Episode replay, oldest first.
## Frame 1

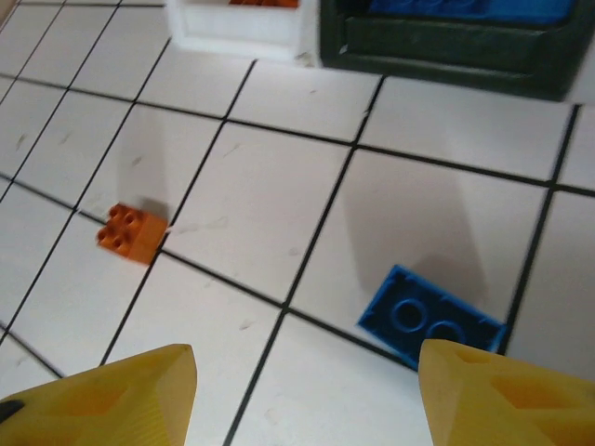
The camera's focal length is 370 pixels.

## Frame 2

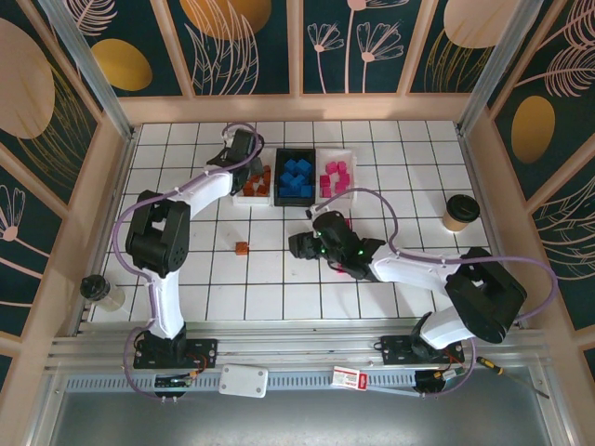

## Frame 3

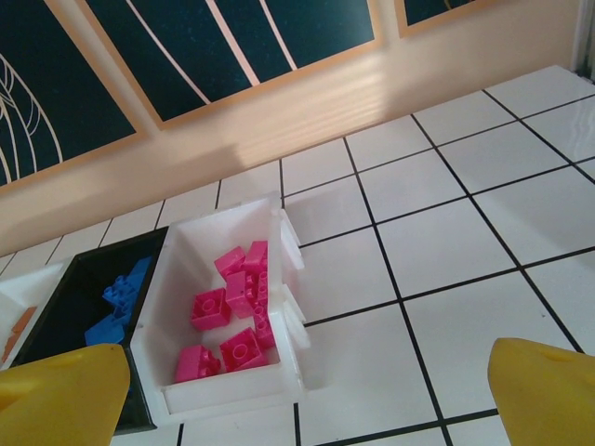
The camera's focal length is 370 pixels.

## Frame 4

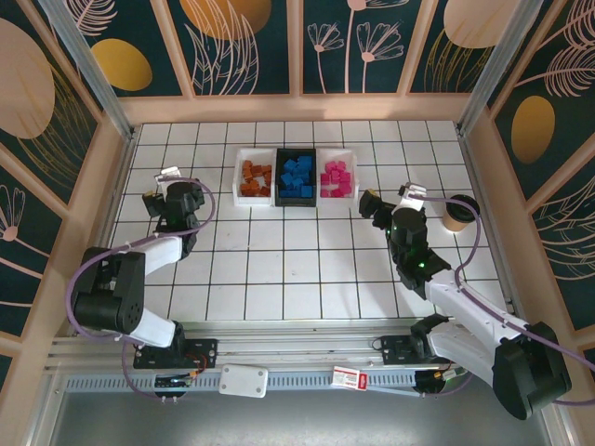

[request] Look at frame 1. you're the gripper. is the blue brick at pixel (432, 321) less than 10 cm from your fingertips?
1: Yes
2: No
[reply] 1
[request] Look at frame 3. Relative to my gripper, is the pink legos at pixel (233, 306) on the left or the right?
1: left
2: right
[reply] 1
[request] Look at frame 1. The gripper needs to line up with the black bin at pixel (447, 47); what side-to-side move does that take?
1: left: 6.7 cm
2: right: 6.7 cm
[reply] 2
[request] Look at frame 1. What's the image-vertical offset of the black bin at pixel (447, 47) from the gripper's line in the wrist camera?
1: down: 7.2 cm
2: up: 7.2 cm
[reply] 2
